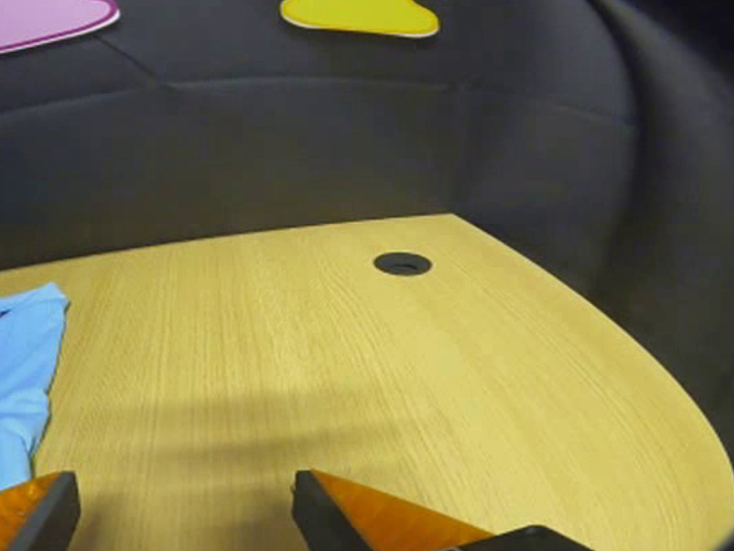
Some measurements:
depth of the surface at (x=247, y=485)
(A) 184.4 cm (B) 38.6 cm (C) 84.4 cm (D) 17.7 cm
D
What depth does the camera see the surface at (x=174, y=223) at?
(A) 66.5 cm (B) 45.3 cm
B
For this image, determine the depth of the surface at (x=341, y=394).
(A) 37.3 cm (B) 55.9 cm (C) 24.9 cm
C
